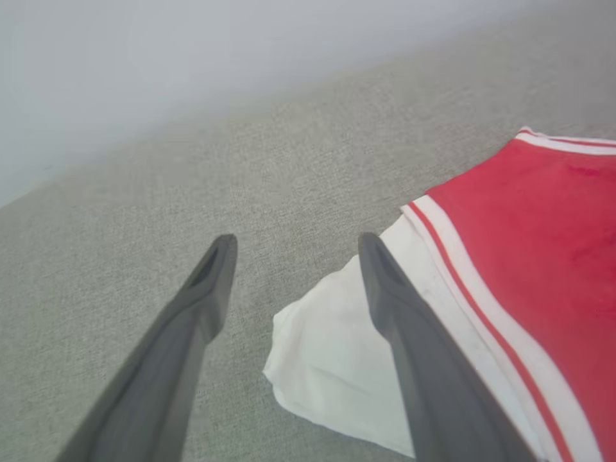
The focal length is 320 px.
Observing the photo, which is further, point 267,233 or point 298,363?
point 267,233

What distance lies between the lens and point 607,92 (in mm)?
221

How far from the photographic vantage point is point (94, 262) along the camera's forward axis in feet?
0.71

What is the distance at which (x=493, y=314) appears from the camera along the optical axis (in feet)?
0.52

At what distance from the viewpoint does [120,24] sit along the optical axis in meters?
0.30

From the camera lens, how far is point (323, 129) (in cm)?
24.8

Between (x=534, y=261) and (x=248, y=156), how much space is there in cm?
20.2

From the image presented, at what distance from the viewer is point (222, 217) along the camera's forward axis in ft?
0.71

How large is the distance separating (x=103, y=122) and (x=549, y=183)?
1.528 ft

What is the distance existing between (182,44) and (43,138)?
0.22 m

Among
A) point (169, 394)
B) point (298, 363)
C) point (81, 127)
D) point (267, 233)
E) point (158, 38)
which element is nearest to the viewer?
point (169, 394)

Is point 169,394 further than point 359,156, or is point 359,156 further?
point 359,156

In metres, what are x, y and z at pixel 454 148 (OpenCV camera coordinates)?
(0.102, -0.058, 0.215)

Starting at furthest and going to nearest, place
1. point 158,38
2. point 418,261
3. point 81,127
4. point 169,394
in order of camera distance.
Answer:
point 81,127 > point 158,38 > point 418,261 > point 169,394

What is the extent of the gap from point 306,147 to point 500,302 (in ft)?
0.54

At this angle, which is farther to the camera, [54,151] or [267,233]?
[54,151]

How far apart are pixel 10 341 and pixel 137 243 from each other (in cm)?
10.1

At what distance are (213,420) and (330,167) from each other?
0.553ft

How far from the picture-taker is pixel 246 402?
15.9 cm

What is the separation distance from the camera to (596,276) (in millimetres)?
158

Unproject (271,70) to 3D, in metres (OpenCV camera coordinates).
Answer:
(-0.047, -0.204, 0.389)

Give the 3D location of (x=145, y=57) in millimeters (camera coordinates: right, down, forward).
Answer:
(-180, -193, 335)

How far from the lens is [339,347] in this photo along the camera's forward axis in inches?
6.24
